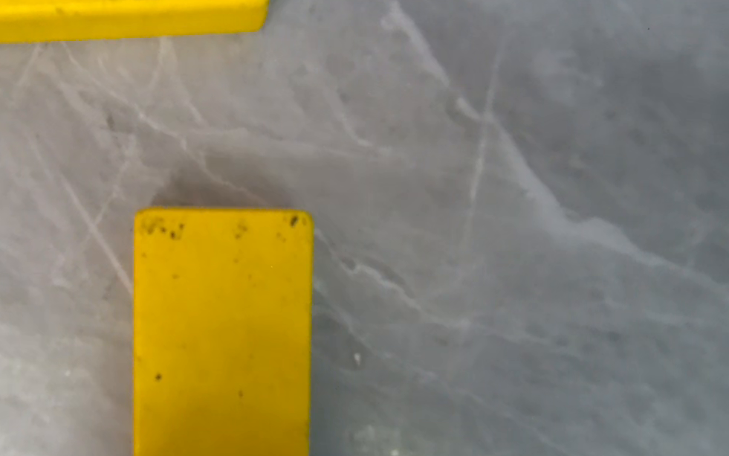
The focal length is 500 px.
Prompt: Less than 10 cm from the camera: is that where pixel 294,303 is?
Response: Yes.

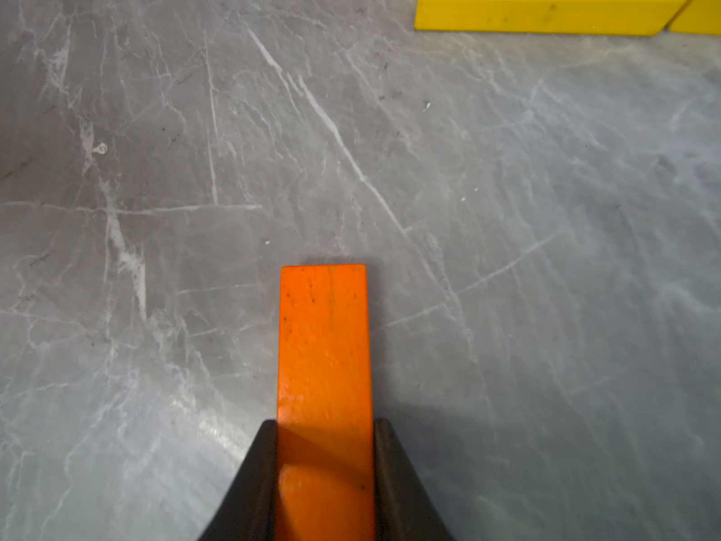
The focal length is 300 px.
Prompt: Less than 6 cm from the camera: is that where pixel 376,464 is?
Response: No.

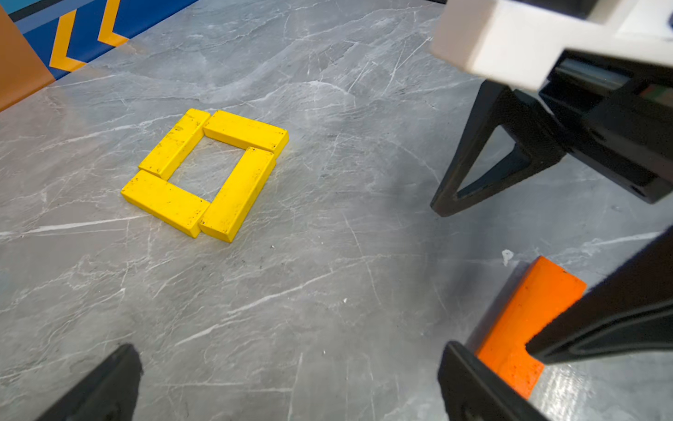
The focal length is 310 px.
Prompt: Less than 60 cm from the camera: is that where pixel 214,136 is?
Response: Yes.

